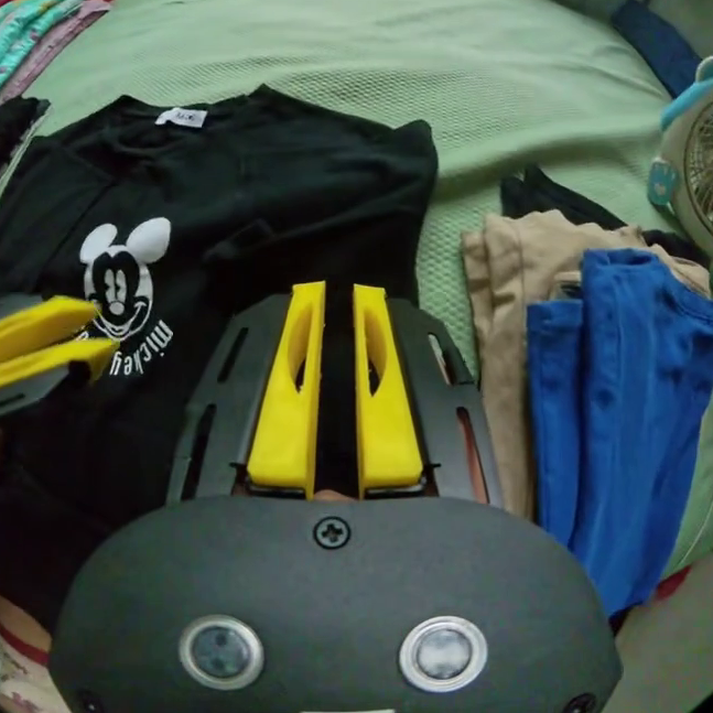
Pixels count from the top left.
**Depth ordering question: the point at (546, 295) in front of the point at (171, 147) relative to the camera? Format: JSON**
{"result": true}

**Estimate the camera's range to the point at (80, 260). [centimeters] Format: JSON**
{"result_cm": 23}

**Let me know the depth of the point at (219, 291). [centimeters] Format: JSON**
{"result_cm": 25}

**How far is the point at (603, 378) from me, looking through this camera? [centimeters] Format: JSON**
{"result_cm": 17}

**How far back from the lens is the point at (287, 57)? [centimeters] Format: JSON**
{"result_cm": 30}

**Need depth of the point at (226, 259) from the camera. [centimeters] Format: JSON**
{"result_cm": 25}

